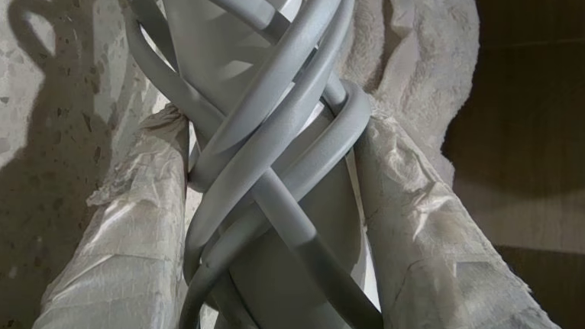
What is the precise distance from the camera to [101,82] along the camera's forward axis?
15.2 cm

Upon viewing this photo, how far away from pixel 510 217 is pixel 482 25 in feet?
0.785

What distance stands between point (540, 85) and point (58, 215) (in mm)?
487

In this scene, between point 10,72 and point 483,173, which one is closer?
point 10,72

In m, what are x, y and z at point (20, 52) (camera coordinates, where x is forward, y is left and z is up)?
(0.125, 0.075, 0.031)

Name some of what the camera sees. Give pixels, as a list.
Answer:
- white hair dryer (260, 127)

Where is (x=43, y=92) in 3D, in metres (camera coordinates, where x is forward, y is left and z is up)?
(0.132, 0.072, 0.021)

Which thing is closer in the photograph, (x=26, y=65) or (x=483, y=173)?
(x=26, y=65)

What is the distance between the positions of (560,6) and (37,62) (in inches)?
20.70

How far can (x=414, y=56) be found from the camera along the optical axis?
1.100ft

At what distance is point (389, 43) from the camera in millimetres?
336

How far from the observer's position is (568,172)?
0.424m

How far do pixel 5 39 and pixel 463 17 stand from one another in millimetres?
336

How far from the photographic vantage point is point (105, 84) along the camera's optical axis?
15.3 centimetres

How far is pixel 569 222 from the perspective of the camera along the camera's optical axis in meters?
0.394

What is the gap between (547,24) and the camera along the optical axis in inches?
20.86

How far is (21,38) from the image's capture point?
0.411 ft

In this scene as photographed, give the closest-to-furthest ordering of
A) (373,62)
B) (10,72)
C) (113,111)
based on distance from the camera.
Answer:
(10,72)
(113,111)
(373,62)
